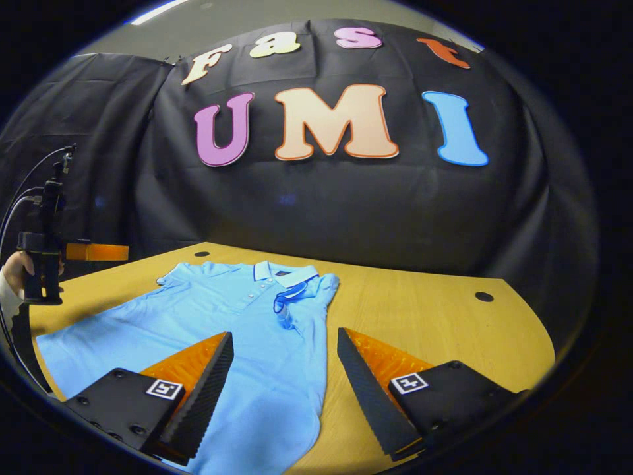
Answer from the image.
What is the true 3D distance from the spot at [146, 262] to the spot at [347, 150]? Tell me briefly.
The distance of the spot at [146, 262] from the spot at [347, 150] is about 75.7 centimetres.

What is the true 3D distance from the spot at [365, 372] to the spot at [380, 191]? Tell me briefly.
The distance of the spot at [365, 372] from the spot at [380, 191] is about 54.9 centimetres.

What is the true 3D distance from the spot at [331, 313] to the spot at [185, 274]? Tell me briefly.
The distance of the spot at [331, 313] from the spot at [185, 274] is about 38.8 centimetres.

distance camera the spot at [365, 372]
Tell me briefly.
The estimated depth of the spot at [365, 372] from the camera is 8.4 centimetres.

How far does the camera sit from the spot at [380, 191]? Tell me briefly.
The distance from the camera to the spot at [380, 191] is 56.2 centimetres.

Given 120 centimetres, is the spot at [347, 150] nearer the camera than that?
Yep.

